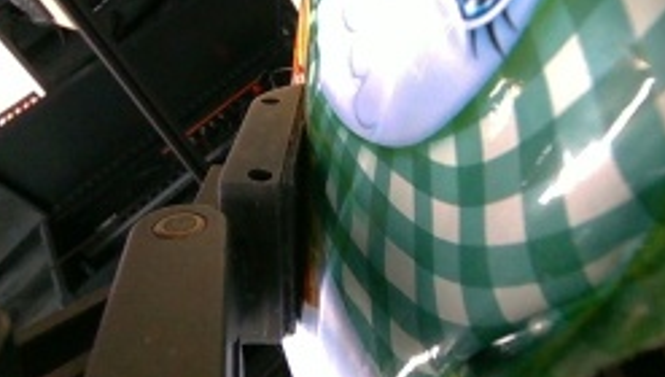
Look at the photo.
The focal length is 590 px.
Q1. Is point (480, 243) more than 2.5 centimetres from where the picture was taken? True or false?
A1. True.

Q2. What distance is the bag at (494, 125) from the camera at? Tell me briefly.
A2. Estimated at 5.7 centimetres.

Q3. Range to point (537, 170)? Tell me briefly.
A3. About 5.3 centimetres.

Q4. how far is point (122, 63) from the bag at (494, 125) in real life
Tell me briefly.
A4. approx 116.3 centimetres

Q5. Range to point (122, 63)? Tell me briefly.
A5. Roughly 111.8 centimetres.

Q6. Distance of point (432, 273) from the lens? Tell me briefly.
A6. It's about 6.7 centimetres away.

